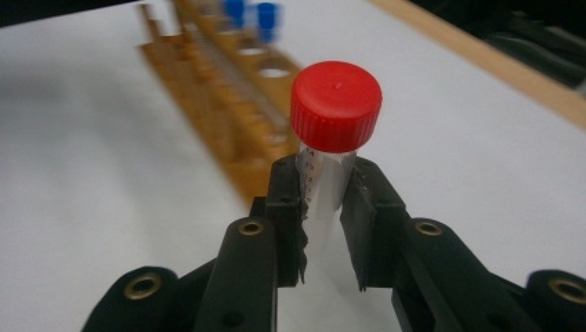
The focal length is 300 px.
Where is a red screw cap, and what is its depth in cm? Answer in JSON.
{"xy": [336, 98], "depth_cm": 5.5}
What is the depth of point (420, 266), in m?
0.061
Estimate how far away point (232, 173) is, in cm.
23.2
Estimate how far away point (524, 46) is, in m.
1.574
